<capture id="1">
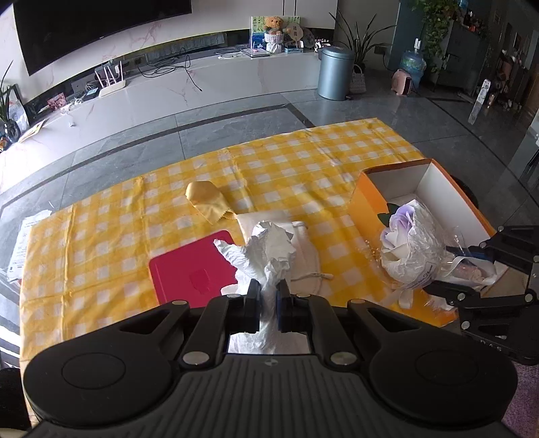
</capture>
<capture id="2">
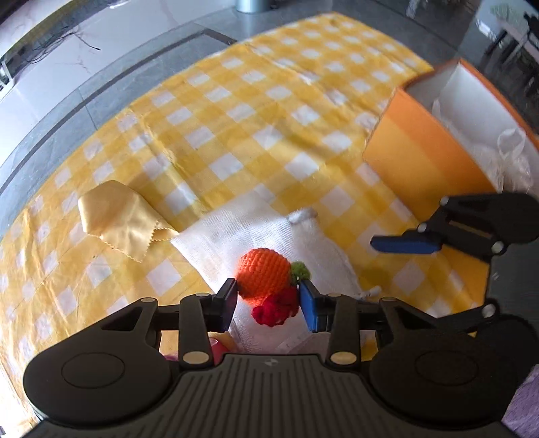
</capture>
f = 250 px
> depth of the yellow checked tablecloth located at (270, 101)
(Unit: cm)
~30.0 centimeters
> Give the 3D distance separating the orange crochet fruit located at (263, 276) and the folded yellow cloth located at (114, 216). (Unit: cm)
~18.3 centimeters
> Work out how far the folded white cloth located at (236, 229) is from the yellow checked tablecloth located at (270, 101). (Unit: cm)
~18.8 centimeters
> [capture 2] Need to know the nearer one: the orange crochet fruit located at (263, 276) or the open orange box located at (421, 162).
the orange crochet fruit
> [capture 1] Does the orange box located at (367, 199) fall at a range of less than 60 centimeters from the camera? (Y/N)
Y
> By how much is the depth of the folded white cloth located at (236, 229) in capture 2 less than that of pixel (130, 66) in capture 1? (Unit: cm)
105.6 centimeters
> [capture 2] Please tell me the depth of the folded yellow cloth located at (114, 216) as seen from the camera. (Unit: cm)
~22.6 centimeters
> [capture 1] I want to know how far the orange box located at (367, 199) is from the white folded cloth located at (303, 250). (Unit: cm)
~14.3 centimeters
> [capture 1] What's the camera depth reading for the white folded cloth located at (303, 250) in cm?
~42.5 centimeters
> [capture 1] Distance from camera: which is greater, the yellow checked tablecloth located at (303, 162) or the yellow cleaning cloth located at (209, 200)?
the yellow checked tablecloth
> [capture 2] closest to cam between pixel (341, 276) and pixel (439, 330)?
pixel (439, 330)
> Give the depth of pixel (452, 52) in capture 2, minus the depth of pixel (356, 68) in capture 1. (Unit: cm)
-49.0 centimeters
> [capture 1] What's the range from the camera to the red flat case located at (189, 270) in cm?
~28.2 centimeters
